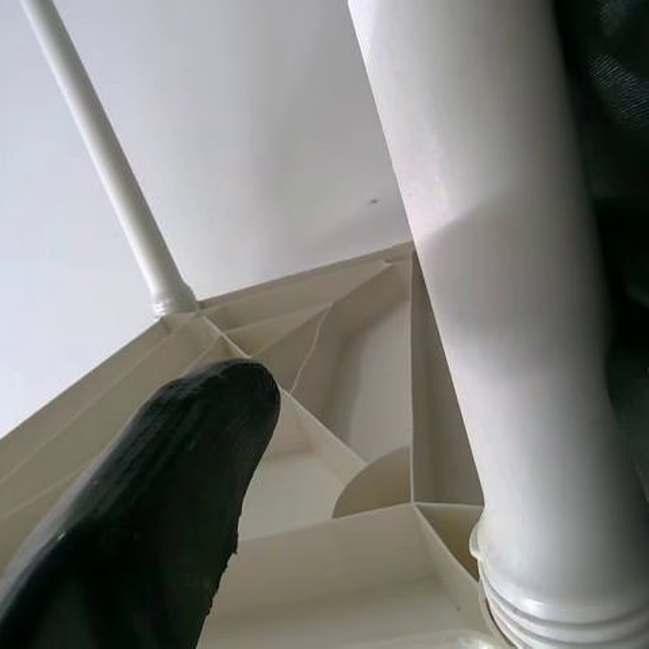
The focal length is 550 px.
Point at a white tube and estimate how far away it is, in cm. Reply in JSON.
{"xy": [465, 73], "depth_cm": 8.2}
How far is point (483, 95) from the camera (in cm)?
8.3
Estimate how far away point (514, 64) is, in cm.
8.2
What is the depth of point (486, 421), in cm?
10.2
